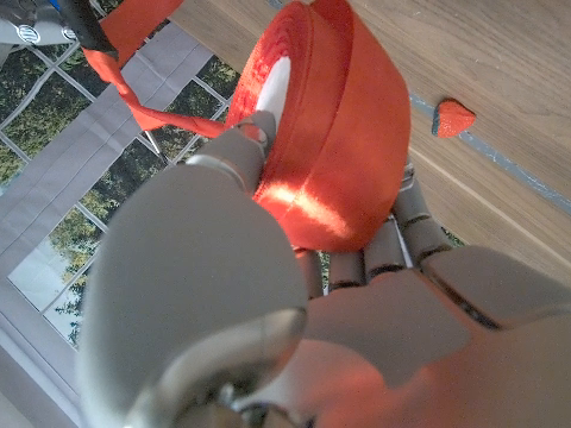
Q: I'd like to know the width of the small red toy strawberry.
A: about 44 millimeters
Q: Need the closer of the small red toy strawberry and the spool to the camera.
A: the spool
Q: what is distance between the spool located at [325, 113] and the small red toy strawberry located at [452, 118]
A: about 323 millimeters
